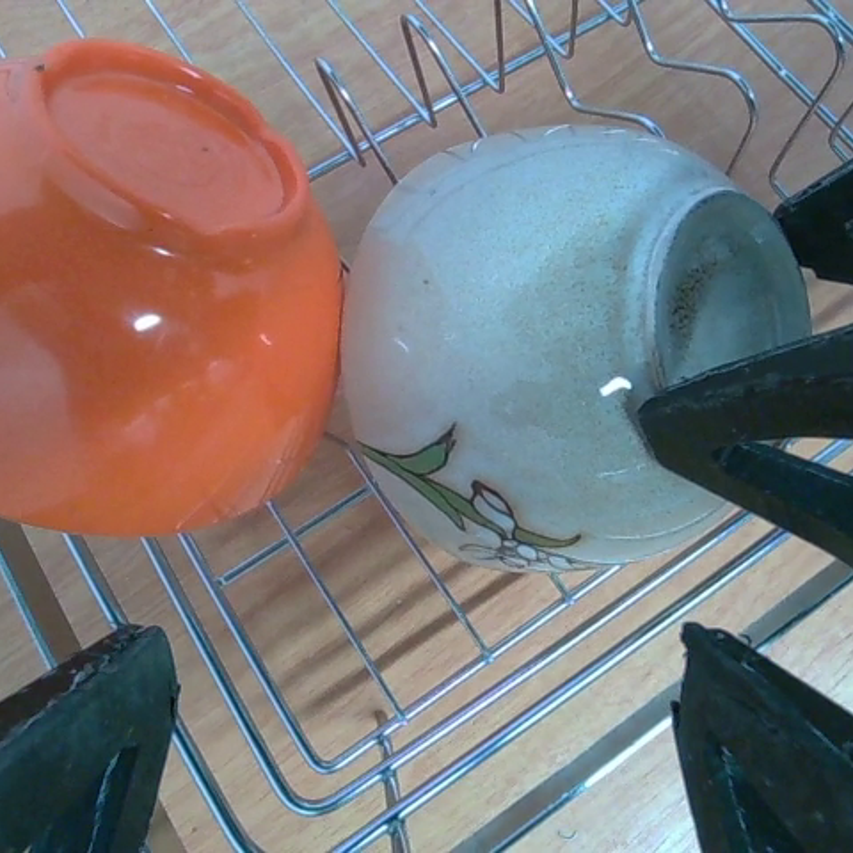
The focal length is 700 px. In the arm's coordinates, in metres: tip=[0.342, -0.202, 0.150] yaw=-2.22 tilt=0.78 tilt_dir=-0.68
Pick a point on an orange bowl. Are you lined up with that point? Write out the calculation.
Orange bowl: pixel (96, 274)
Where the gripper would land, going straight down: (412, 662)
Gap right in the picture: about -0.057 m
Gap up in the picture: about 0.063 m
Picture right, in the arm's axes = (cos(yaw), sin(yaw)) = (cos(-2.22), sin(-2.22)) = (-0.605, -0.797)
Picture up, in the arm's axes = (-sin(yaw), cos(yaw)) = (0.797, -0.605)
Move = gap right * picture right + gap up * picture up = -0.057 * (-0.605, -0.797) + 0.063 * (0.797, -0.605) = (0.085, 0.007) m
New position = tip + move = (0.342, -0.202) + (0.085, 0.007) = (0.427, -0.195) m
Length of the move = sqrt(0.085^2 + 0.007^2) = 0.085 m
Lined up (within 0.02 m)? 0.085 >= 0.02, so no
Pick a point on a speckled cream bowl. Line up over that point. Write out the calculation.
Speckled cream bowl: pixel (551, 274)
Where the gripper would land, going straight down: (412, 662)
Gap right in the picture: about 0.024 m
Gap up in the picture: about 0.070 m
Picture right, in the arm's axes = (cos(yaw), sin(yaw)) = (cos(-2.22), sin(-2.22)) = (-0.605, -0.797)
Picture up, in the arm's axes = (-sin(yaw), cos(yaw)) = (0.797, -0.605)
Move = gap right * picture right + gap up * picture up = 0.024 * (-0.605, -0.797) + 0.070 * (0.797, -0.605) = (0.041, -0.061) m
New position = tip + move = (0.342, -0.202) + (0.041, -0.061) = (0.383, -0.263) m
Length of the move = sqrt(0.041^2 + (-0.061)^2) = 0.073 m
Lined up already (within 0.02 m)? 0.073 >= 0.02, so no
